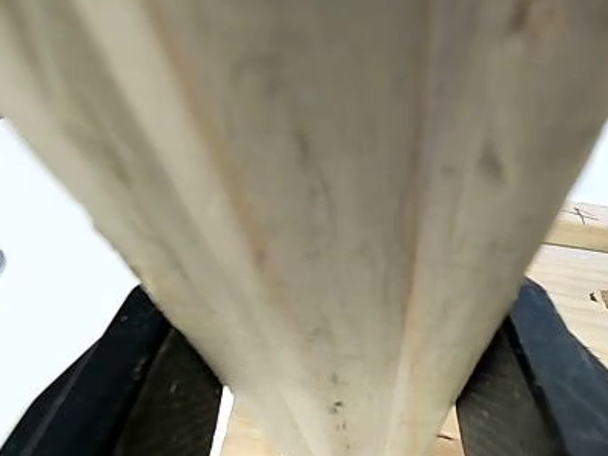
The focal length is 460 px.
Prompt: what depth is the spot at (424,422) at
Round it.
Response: 8 centimeters.

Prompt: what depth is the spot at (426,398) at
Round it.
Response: 7 centimeters.

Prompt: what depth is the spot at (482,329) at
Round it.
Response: 6 centimeters.

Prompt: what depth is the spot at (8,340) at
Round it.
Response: 26 centimeters.

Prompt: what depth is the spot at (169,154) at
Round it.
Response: 4 centimeters.

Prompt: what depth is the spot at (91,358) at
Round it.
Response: 6 centimeters.

